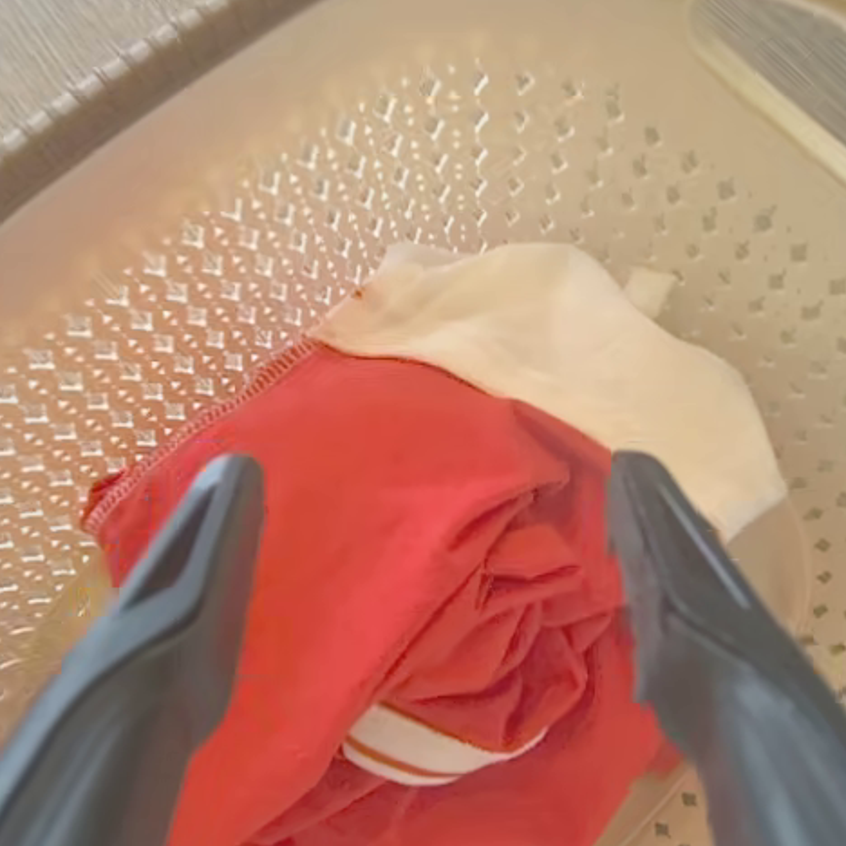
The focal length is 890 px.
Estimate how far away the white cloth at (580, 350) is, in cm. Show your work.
True span ≈ 12.6 cm
Opposite edges: (386, 256), (768, 442)
Apparent span = √((768 - 386)² + (442 - 256)²) = 425 px
Distance from the camera = focal length · true span / apparent span = 890 · 12.6 / 425 = 26.4 cm
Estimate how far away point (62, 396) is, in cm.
23.3
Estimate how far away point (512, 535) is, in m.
0.215
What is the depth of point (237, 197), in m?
0.226
